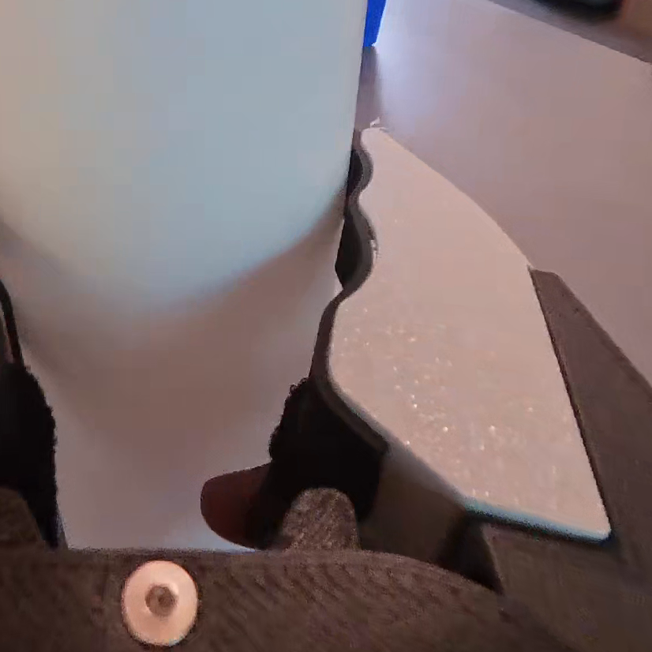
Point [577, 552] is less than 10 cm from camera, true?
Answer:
yes
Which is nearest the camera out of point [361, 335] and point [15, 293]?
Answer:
point [361, 335]
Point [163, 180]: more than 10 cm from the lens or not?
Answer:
no
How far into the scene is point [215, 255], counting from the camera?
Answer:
9.6 cm
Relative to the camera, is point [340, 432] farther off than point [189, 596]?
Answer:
yes
